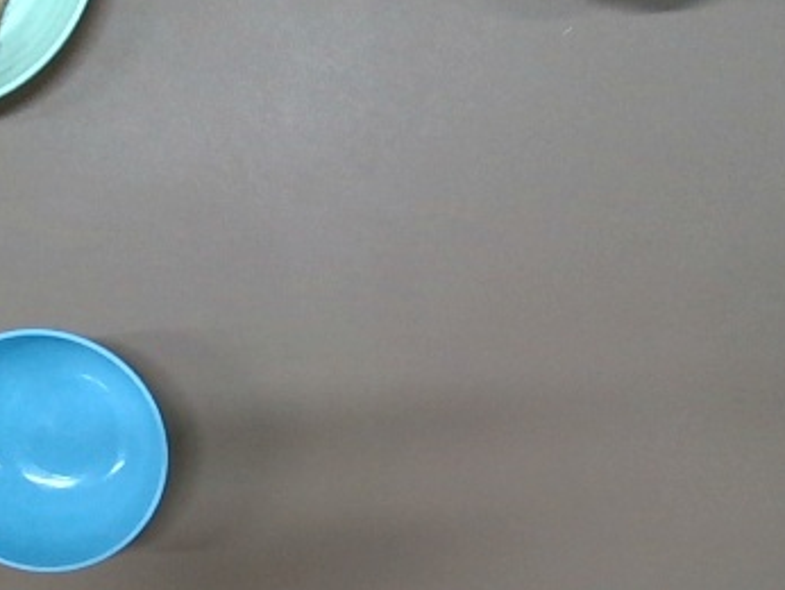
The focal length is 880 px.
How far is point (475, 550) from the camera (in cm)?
53.7
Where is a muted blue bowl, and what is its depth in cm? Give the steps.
Pixel: (41, 450)
Endpoints: (43, 330), (43, 570)
Apparent span = 570 − 330 = 240 px
Actual span ≈ 13.1 cm
Distance from the camera = focal length × actual span ÷ apparent span = 880 × 13.1 ÷ 240 = 48.0 cm
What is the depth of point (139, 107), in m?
0.481
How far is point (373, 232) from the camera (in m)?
0.495
